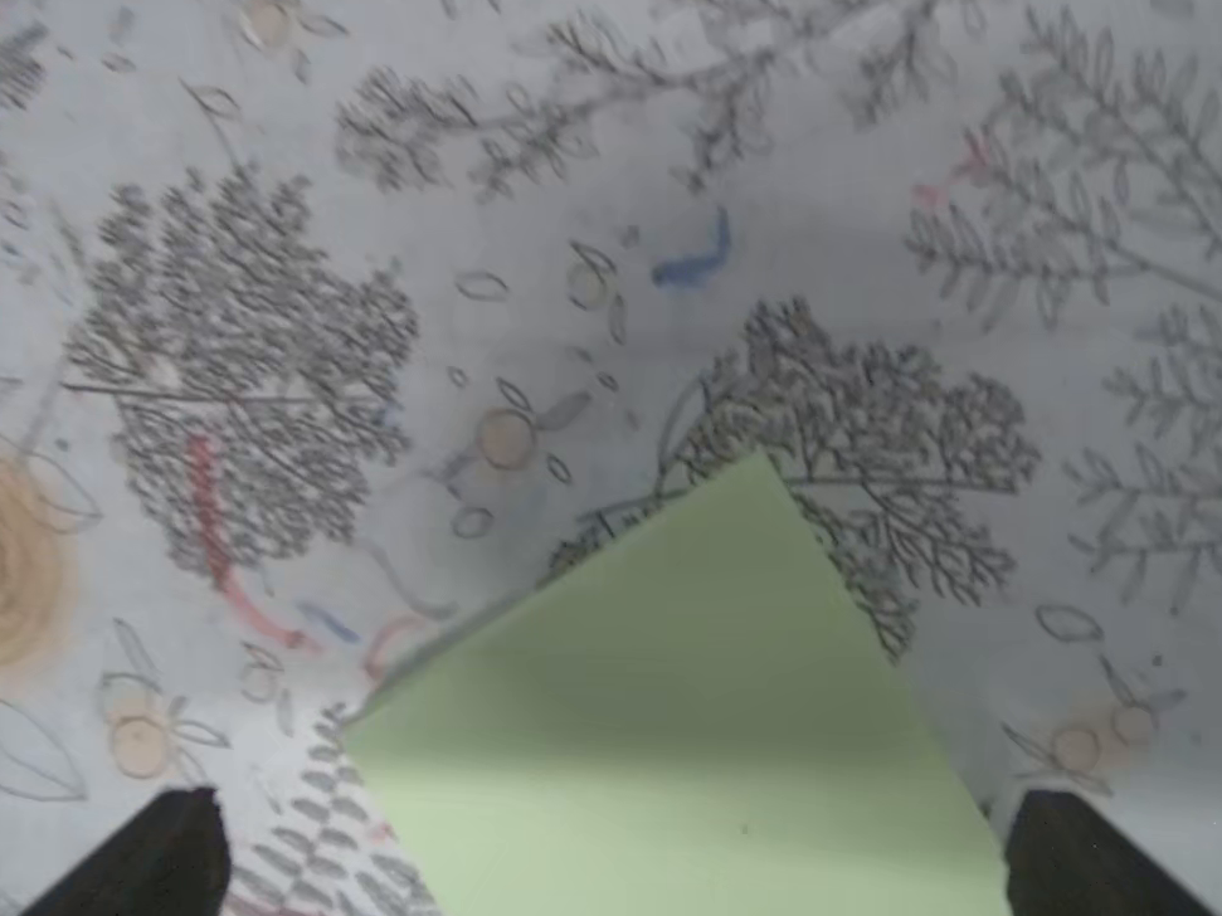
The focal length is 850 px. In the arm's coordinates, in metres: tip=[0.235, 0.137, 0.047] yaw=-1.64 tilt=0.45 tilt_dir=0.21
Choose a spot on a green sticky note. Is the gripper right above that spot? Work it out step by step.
Green sticky note: at (697, 841)
Where the gripper would land: (644, 730)
Gap right in the picture ≈ 0.008 m
Gap up in the picture ≈ -0.014 m
Picture right, in the arm's axes = (cos(yaw), sin(yaw)) = (cos(-1.64), sin(-1.64)) = (-0.069, -0.998)
Picture up, in the arm's axes = (-sin(yaw), cos(yaw)) = (0.998, -0.069)
Move = gap right * picture right + gap up * picture up = 0.008 * (-0.069, -0.998) + (-0.014) * (0.998, -0.069) = (-0.015, -0.007) m
New position = tip + move = (0.235, 0.137) + (-0.015, -0.007) = (0.220, 0.130) m
Length of the move = sqrt((-0.015)^2 + (-0.007)^2) = 0.017 m
Lined up (within 0.02 m)? 0.017 < 0.02, so yes
